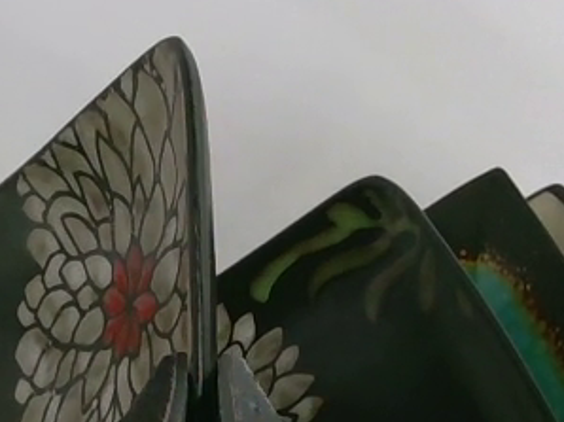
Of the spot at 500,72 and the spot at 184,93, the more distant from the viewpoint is the spot at 500,72.
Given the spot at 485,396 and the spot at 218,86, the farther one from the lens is the spot at 218,86.
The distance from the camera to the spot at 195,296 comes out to 14.0 cm.
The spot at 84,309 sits 18.6 cm from the camera.
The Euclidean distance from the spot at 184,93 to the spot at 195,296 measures 4.9 cm.
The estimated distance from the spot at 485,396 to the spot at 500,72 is 28.1 cm.
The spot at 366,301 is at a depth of 29.2 cm.
